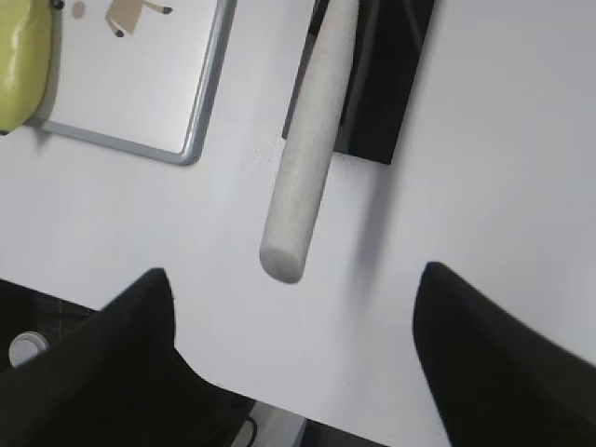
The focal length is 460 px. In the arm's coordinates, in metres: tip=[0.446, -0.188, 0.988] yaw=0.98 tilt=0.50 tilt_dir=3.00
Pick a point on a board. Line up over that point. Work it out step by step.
Board: pixel (200, 103)
Spot straight below the gripper: (357, 246)
Gap right in the picture ≈ -0.109 m
Gap up in the picture ≈ 0.103 m
Picture right, in the arm's axes = (cos(yaw), sin(yaw)) = (cos(0.98), sin(0.98)) = (0.557, 0.830)
Picture up, in the arm's axes = (-sin(yaw), cos(yaw)) = (-0.830, 0.557)
Move = gap right × picture right + gap up × picture up = -0.109 × (0.557, 0.830) + 0.103 × (-0.830, 0.557) = (-0.146, -0.033) m
Target = tip + move = (0.446, -0.188) + (-0.146, -0.033) = (0.300, -0.221) m
Length of the move = √((-0.146)² + (-0.033)²) = 0.150 m
Lined up before the move (within 0.02 m)? 0.150 ≥ 0.02, so no
